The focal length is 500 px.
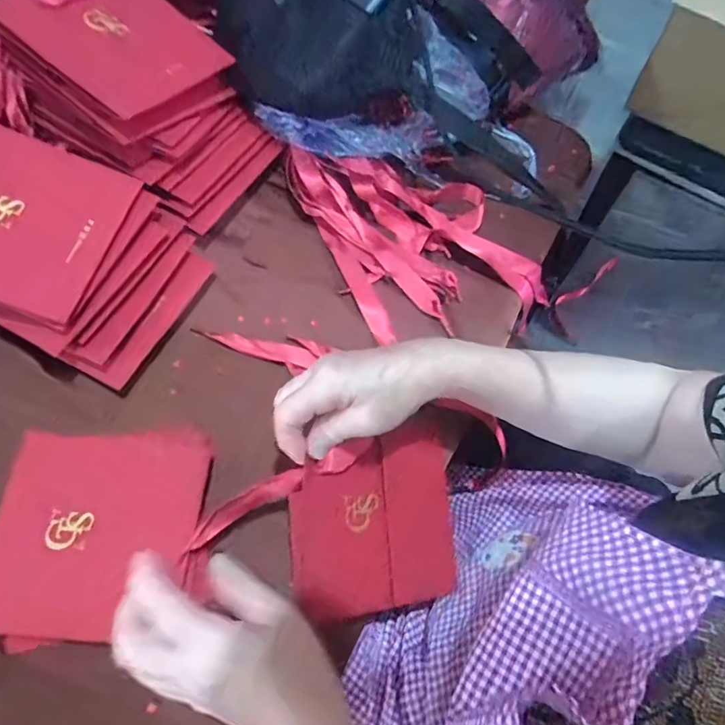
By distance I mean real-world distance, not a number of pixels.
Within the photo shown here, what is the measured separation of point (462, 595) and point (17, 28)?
0.58 metres

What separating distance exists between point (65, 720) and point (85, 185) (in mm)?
421

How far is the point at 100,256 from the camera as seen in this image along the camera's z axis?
43.7cm

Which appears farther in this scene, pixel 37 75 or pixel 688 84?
pixel 688 84

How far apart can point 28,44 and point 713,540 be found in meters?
0.61

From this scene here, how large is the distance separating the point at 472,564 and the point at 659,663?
209mm

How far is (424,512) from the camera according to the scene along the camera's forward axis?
40.5cm

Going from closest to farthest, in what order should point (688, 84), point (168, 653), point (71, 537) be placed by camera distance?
point (168, 653)
point (71, 537)
point (688, 84)

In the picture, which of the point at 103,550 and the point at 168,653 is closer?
the point at 168,653

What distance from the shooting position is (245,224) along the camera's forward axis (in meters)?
0.51

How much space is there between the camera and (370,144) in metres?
0.52

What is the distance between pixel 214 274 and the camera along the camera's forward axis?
0.49 meters

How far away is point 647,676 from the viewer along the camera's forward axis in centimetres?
21.2

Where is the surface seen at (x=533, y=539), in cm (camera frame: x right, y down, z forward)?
(13.7, 14.2, 38.6)

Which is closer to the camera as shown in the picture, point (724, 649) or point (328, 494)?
point (724, 649)

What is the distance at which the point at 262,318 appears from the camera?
0.47 metres

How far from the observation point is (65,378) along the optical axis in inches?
17.64

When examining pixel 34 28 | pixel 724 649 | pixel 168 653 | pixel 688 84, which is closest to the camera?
pixel 724 649

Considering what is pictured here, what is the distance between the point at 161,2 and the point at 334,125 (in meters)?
0.19

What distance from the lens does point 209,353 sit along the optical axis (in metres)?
0.45

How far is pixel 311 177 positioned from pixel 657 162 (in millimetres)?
464

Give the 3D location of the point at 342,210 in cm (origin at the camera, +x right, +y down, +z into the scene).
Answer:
(-1.9, -15.1, 50.5)

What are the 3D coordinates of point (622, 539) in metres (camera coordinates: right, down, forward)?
(0.148, 0.100, 0.270)
